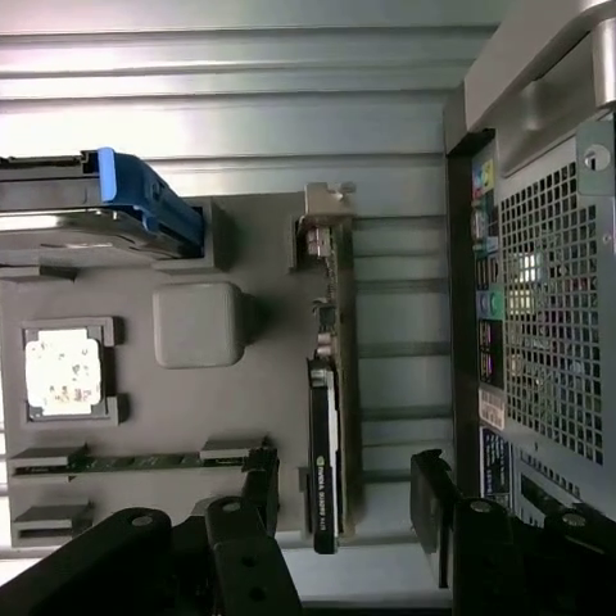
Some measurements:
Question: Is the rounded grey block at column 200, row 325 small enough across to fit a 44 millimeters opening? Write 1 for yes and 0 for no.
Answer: 1

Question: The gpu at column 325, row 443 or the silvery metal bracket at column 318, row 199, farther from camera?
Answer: The gpu

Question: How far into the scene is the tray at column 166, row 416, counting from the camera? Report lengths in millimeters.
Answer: Around 309 millimeters

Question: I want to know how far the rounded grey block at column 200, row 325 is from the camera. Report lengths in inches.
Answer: Around 6.6 inches

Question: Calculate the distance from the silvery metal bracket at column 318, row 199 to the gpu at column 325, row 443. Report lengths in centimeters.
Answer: Around 11.4 centimeters

